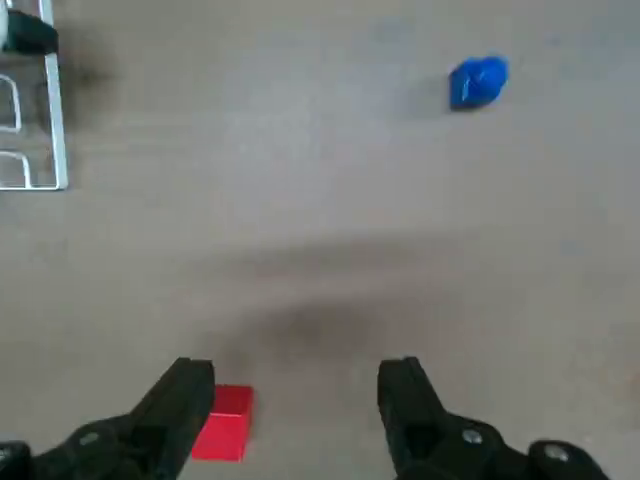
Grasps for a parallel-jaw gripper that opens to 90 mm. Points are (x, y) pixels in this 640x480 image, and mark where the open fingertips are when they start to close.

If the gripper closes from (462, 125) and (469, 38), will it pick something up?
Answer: Yes

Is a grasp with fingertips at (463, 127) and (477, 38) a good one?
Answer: Yes

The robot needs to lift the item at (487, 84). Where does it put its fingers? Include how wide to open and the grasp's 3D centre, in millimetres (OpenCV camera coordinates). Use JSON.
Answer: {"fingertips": [[442, 46], [501, 121]], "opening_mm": 81, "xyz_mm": [128, -136, 328]}

